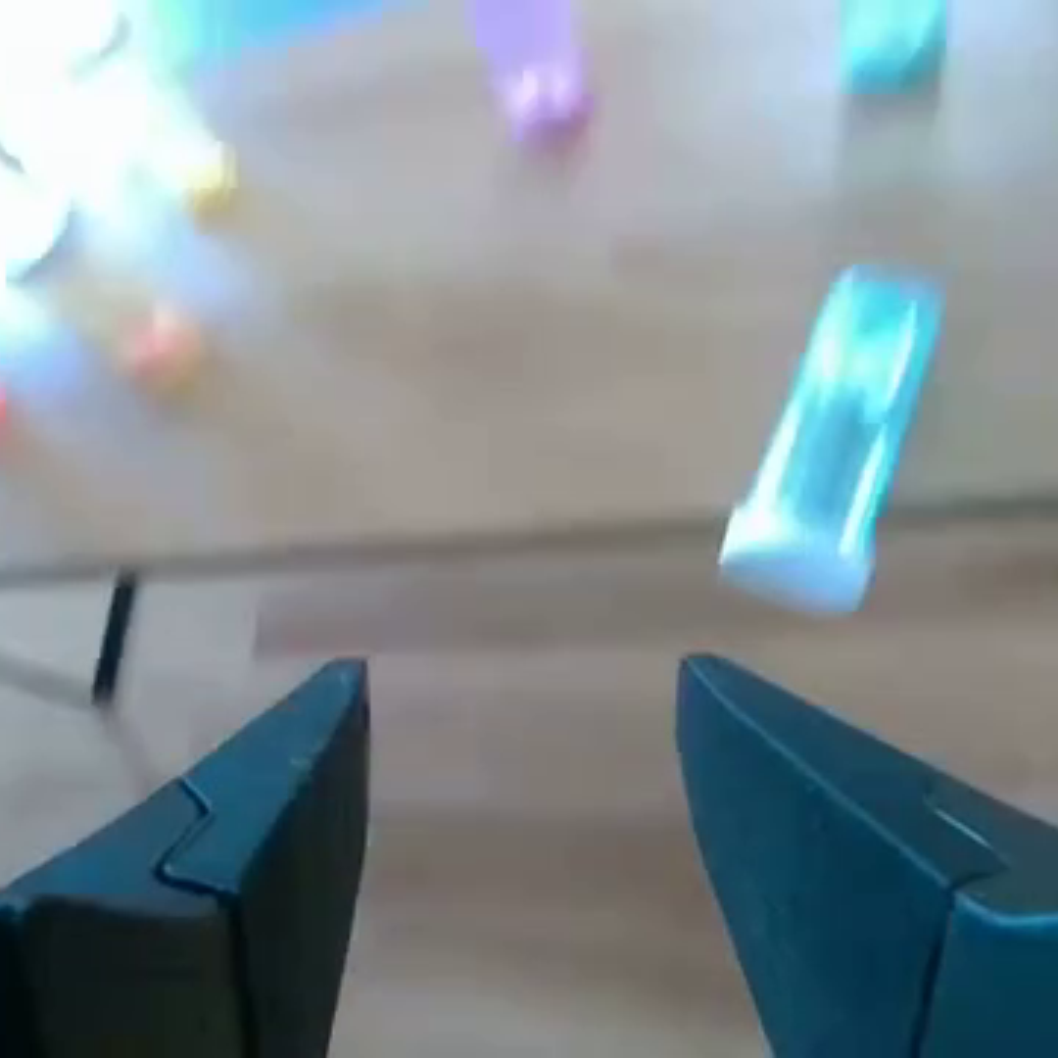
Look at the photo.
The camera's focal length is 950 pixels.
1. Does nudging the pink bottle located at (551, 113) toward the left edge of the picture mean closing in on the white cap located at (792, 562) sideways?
no
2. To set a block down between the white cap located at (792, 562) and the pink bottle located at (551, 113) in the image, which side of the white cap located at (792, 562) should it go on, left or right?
left
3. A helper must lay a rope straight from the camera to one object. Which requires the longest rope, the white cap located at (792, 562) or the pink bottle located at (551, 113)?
the pink bottle
